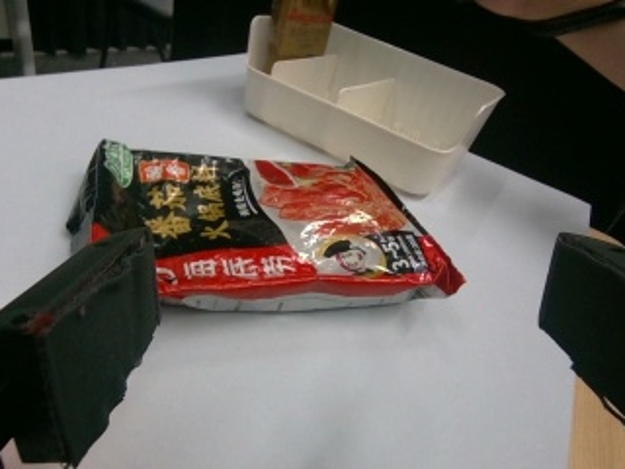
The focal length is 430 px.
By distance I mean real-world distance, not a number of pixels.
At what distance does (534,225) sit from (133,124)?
379mm

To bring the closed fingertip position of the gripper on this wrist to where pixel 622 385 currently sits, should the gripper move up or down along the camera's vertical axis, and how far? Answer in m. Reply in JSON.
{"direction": "down", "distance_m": 0.018}

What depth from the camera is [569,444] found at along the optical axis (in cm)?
20.9

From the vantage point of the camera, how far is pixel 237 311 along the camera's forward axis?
225 millimetres

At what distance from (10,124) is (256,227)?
22.1cm

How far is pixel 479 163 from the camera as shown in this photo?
504 millimetres

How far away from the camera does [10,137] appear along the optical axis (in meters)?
0.303

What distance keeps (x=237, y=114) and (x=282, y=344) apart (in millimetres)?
296

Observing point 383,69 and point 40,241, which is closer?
point 40,241

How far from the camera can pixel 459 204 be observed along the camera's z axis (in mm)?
400

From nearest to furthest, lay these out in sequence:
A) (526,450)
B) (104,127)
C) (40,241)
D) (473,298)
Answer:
1. (526,450)
2. (40,241)
3. (473,298)
4. (104,127)

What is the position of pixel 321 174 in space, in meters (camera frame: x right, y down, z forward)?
(0.006, -0.043, 0.305)

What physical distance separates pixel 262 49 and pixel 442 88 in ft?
0.629

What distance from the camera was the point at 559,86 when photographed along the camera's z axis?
0.543 metres

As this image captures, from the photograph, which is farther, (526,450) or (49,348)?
(526,450)

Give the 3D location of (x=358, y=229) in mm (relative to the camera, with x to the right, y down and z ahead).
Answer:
(27, -3, 254)

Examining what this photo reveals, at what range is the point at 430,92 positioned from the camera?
457mm

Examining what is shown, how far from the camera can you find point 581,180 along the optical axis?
55.8cm

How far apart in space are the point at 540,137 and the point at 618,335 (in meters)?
0.579

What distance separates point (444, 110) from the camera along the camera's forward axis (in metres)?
0.454

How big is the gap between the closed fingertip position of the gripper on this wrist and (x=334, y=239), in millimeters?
135

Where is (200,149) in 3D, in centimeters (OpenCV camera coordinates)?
(-9.5, -7.2, 35.9)

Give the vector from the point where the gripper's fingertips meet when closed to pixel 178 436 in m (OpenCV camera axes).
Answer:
(-0.062, 0.072, 0.052)

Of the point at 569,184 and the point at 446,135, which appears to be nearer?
the point at 446,135

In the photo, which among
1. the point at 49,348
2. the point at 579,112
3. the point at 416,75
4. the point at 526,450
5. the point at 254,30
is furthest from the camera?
the point at 579,112

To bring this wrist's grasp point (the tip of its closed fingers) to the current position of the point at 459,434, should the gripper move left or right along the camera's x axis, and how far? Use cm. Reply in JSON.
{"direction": "right", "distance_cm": 6.0}

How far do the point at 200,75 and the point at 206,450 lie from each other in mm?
450
